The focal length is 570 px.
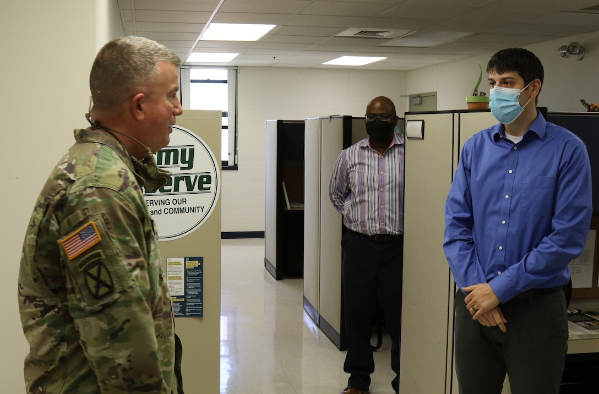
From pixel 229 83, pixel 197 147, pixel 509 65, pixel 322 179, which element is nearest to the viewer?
pixel 509 65

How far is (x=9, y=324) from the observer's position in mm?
2285

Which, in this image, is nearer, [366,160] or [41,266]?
[41,266]

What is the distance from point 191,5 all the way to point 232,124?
4216mm

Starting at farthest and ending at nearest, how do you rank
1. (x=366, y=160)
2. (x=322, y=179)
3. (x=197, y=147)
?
(x=322, y=179) > (x=366, y=160) > (x=197, y=147)

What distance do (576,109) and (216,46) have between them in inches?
165

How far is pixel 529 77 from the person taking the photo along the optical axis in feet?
6.66

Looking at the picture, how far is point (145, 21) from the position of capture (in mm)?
5582

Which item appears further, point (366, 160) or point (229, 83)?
point (229, 83)

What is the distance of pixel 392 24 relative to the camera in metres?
5.68

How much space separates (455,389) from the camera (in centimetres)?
254

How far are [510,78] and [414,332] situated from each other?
140cm

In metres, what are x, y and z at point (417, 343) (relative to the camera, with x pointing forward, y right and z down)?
(2.86, 0.59, 0.73)

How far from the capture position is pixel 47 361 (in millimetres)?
1150

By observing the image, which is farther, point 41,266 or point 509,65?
point 509,65

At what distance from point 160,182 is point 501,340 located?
52.4 inches

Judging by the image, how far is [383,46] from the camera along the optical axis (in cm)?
710

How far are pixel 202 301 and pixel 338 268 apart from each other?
5.71ft

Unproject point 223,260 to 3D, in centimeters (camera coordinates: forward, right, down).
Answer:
(721, -96, 80)

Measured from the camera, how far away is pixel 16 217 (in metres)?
2.26

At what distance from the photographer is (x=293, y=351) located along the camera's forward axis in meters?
4.09

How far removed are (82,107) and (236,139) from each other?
6.80 meters

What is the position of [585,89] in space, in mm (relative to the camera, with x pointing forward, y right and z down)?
(5957, 2982, -1116)
